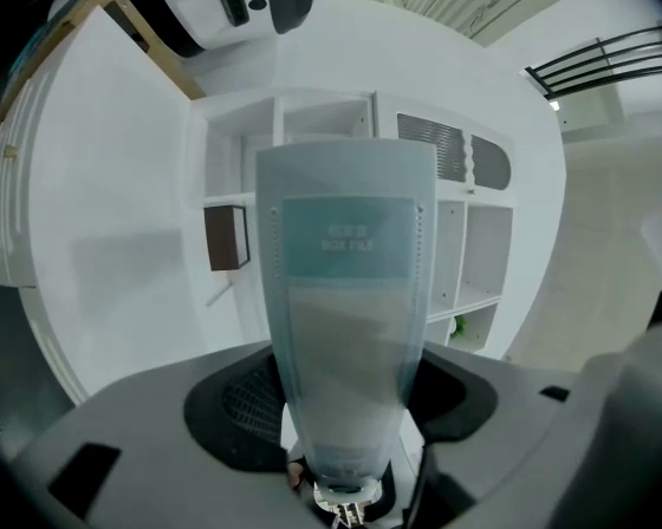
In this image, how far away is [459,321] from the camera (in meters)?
0.674

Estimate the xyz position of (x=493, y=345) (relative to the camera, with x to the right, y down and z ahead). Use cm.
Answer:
(129.8, 68.1, 106.5)

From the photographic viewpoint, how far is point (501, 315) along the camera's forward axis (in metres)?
0.983

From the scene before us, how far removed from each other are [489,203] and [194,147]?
0.948 metres

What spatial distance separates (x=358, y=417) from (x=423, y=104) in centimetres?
66.2

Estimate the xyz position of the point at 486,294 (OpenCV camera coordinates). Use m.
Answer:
(0.686, 0.144, 0.632)

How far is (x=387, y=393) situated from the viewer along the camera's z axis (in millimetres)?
67

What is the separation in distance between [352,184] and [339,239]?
0.017m

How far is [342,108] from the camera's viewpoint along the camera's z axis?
399mm

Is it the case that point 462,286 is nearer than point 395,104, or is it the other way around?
point 395,104

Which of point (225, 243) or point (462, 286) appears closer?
point (225, 243)

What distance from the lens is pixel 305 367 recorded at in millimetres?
66

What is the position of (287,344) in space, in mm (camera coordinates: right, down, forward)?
(-16, 30, 65)

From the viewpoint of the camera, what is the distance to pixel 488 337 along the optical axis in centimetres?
66.6

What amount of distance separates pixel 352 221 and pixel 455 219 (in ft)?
2.117

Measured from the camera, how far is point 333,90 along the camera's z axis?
33.9 cm

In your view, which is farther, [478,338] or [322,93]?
[478,338]

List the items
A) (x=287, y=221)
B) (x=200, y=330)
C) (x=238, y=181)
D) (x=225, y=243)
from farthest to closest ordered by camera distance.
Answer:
1. (x=238, y=181)
2. (x=225, y=243)
3. (x=200, y=330)
4. (x=287, y=221)

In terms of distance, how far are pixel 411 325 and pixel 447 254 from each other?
2.164 ft

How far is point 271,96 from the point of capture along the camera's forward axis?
0.331 meters

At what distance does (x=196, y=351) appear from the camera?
0.393m

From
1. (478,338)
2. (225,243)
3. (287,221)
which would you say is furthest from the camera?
(478,338)

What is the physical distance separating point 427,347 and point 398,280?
0.039 m
